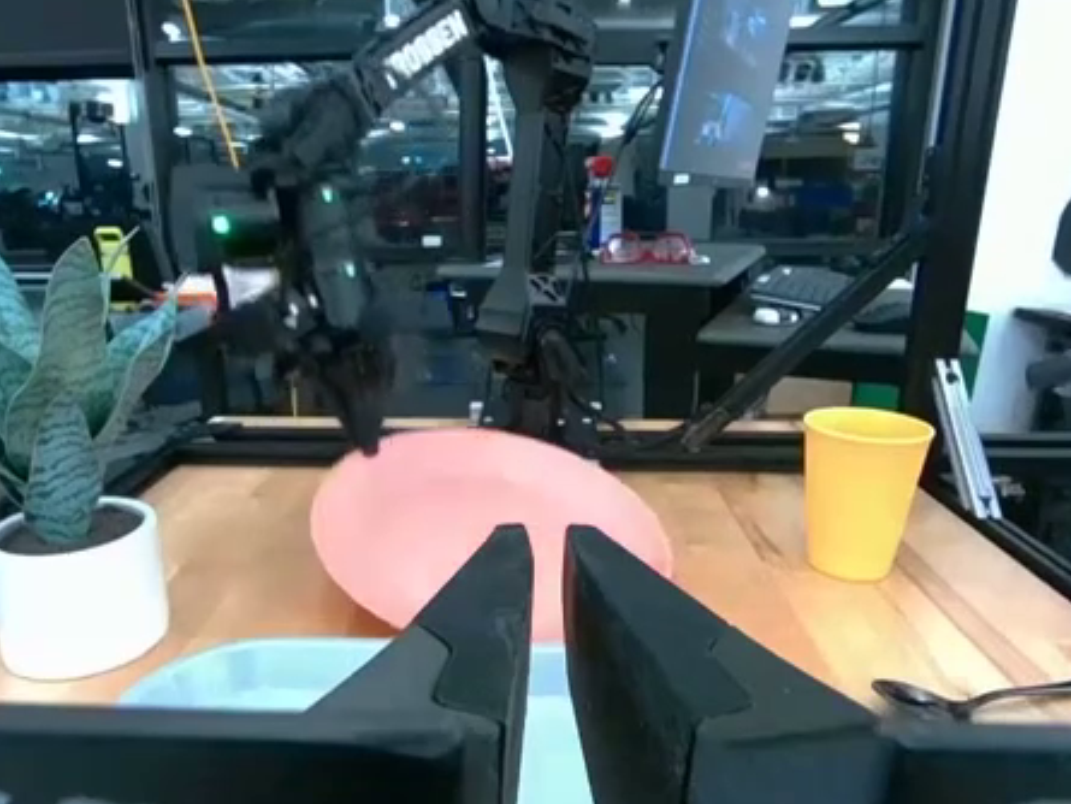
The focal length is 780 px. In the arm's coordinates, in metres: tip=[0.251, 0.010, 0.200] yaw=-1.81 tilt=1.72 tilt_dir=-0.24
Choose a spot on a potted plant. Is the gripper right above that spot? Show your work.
Potted plant: pixel (68, 552)
Where the gripper would land: below the image
Offset right in the image ≈ -0.246 m
Offset up in the image ≈ 0.319 m
Image right, in the arm's axes = (cos(yaw), sin(yaw)) = (cos(-1.81), sin(-1.81)) = (-0.237, -0.972)
Image up, in the arm's axes = (-sin(yaw), cos(yaw)) = (0.972, -0.237)
Move = offset right * image right + offset up * image up = -0.246 * (-0.237, -0.972) + 0.319 * (0.972, -0.237) = (0.368, 0.164) m
New position = tip + move = (0.251, 0.010) + (0.368, 0.164) = (0.619, 0.174) m
Length of the move = sqrt(0.368^2 + 0.164^2) = 0.403 m
Lined up (within 0.02 m)? 0.403 >= 0.02, so no
